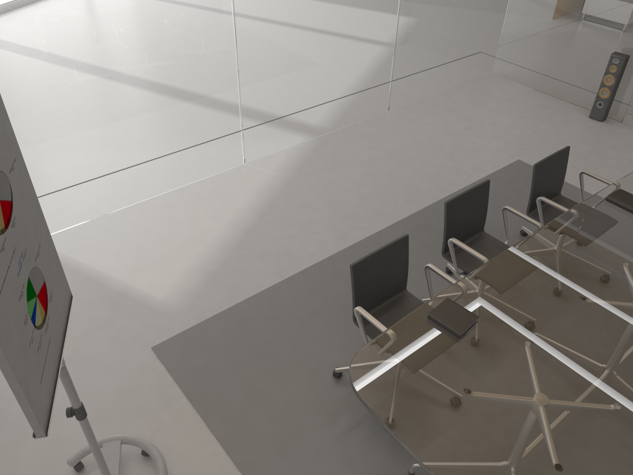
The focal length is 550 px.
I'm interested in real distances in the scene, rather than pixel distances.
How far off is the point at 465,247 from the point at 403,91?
3332 mm

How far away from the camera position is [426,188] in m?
4.84

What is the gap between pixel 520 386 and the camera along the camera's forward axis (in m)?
2.33

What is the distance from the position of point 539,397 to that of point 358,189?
2.81 metres

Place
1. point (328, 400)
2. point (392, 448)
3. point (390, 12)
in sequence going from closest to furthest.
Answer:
point (392, 448), point (328, 400), point (390, 12)

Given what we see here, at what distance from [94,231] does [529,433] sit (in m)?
3.43

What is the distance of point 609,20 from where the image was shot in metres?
5.65

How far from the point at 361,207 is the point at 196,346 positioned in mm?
1888

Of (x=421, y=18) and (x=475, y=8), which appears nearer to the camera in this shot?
(x=421, y=18)

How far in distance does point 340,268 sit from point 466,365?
5.53 feet

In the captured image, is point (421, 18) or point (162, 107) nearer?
point (162, 107)

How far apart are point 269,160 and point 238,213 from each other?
88 cm

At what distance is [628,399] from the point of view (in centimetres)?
228

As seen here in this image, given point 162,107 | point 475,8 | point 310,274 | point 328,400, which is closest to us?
point 328,400

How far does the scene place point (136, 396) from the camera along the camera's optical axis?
10.2 ft

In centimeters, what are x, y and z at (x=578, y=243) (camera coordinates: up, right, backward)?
(-4, 148, -310)

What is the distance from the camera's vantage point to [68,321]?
2.14 meters

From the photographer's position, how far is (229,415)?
3011 mm

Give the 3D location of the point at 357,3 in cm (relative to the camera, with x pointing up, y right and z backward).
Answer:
(214, 38, -502)

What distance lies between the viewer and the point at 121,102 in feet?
13.3

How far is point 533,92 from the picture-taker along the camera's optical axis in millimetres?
6540

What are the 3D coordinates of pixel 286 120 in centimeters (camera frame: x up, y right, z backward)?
(111, -28, -518)

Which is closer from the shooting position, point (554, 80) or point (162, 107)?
point (162, 107)
